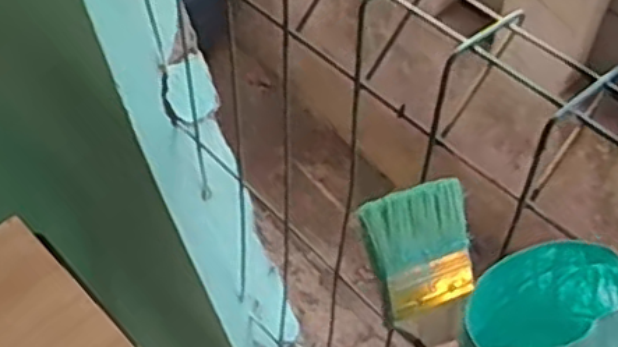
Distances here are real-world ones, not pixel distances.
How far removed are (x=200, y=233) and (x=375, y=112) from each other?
1.370 metres

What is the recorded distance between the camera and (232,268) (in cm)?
139.2

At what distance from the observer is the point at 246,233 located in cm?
135.4

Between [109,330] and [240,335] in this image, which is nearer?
[109,330]

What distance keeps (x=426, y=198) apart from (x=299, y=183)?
7.659 feet

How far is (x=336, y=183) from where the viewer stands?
111.29 inches

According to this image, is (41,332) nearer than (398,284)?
No

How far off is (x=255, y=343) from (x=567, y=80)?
1107 mm

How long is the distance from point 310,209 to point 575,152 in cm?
99.4

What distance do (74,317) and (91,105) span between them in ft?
3.657

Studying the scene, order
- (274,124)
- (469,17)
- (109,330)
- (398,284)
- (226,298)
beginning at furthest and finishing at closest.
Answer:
(274,124) → (469,17) → (226,298) → (109,330) → (398,284)

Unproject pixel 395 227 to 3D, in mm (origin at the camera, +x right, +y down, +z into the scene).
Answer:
(52, 33, 498)

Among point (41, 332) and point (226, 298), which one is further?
point (226, 298)

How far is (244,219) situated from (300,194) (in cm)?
147.9

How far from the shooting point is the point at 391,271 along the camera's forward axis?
0.499m

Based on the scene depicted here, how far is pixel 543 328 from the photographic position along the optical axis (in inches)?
18.99

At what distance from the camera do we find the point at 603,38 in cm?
207.9

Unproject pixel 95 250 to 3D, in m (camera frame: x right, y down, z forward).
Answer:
(-0.604, 0.216, 2.300)

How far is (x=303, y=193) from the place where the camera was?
110.74 inches

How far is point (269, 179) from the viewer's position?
289.3cm

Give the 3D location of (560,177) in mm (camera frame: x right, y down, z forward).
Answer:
(678, 10, 2223)

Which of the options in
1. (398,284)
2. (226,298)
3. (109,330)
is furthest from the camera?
(226,298)

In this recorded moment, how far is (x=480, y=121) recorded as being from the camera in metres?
2.386
